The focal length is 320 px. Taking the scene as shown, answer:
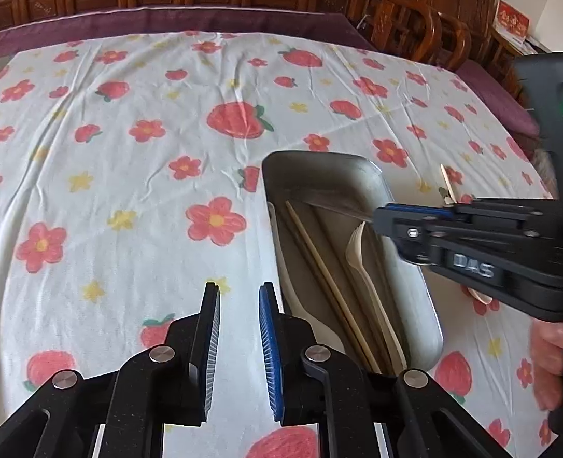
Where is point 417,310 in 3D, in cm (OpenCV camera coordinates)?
(11.4, 6.8, 24.4)

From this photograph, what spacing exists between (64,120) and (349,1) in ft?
3.966

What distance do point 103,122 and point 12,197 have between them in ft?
0.497

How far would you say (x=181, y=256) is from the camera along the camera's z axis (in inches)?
10.45

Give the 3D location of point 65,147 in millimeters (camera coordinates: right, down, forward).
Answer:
(-254, -96, 306)

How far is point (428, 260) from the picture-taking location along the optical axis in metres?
0.141

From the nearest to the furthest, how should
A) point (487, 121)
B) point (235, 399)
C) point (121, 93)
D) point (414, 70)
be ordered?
point (235, 399) → point (121, 93) → point (487, 121) → point (414, 70)

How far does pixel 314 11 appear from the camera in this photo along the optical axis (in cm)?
106.4

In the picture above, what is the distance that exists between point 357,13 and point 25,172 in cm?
126.4

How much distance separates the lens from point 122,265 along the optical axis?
24.7 centimetres

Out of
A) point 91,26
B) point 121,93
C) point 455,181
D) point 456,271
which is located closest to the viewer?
point 456,271

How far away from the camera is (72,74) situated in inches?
15.44

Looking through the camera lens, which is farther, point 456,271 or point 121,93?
point 121,93

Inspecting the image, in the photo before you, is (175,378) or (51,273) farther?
(51,273)

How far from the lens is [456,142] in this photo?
480 mm

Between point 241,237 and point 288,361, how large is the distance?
215mm

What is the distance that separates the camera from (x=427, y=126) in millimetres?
485

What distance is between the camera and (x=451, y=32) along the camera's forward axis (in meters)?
0.778

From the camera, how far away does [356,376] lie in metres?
0.071

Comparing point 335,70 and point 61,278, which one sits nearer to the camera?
point 61,278

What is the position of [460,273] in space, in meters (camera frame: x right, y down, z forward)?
(0.080, 0.020, 0.125)

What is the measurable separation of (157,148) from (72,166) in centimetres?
10.1

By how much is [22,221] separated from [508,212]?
0.410 m
